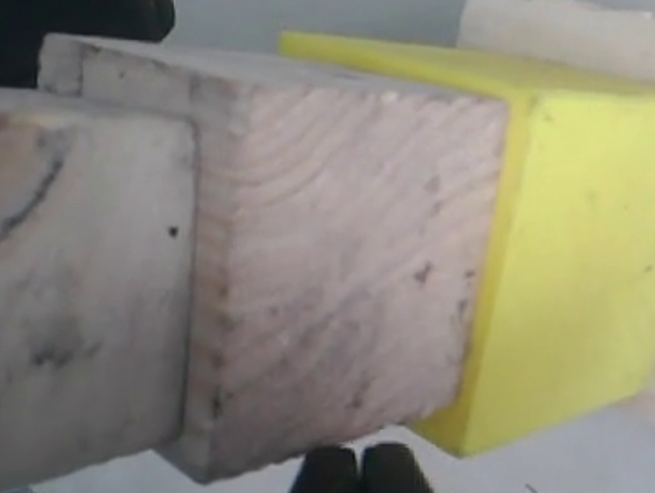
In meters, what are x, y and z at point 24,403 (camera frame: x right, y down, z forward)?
(-0.032, 0.017, 0.095)

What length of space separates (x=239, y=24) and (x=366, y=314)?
0.311 m

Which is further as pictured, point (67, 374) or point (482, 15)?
point (482, 15)

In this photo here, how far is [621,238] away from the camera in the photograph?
15.6cm

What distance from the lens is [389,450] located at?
0.113 m

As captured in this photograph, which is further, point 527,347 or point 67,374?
point 527,347

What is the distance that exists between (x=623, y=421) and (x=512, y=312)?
0.512 ft

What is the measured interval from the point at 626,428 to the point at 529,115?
0.177 metres

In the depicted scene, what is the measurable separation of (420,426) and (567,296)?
33mm

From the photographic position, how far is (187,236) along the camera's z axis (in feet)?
0.341

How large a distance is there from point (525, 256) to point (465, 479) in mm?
209

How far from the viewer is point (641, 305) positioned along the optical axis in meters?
0.168

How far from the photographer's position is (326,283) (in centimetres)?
11.4

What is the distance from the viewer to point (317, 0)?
1.205 feet

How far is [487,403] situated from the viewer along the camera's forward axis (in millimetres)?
143

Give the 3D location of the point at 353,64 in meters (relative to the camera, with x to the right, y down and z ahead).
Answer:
(0.004, -0.031, 0.150)

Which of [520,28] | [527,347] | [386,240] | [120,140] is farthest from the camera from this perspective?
[520,28]

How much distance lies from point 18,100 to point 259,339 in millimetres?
39

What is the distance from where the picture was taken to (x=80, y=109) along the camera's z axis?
3.84 inches

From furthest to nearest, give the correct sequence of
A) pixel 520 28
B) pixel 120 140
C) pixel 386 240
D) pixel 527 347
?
pixel 520 28 > pixel 527 347 > pixel 386 240 > pixel 120 140

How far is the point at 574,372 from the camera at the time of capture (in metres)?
0.159

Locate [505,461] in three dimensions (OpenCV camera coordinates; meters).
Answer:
(0.063, 0.076, 0.313)
